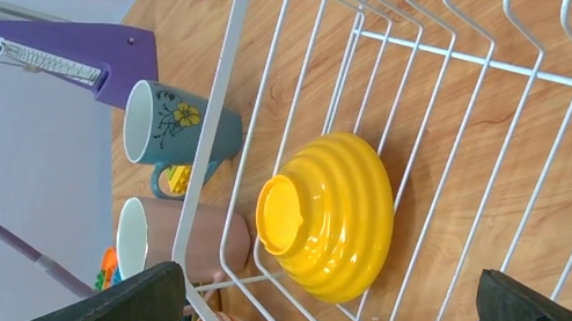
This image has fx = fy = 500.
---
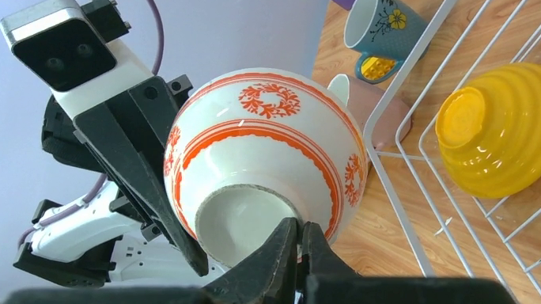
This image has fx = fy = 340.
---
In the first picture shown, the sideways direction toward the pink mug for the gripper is left.
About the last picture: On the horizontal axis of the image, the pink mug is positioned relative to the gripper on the right.
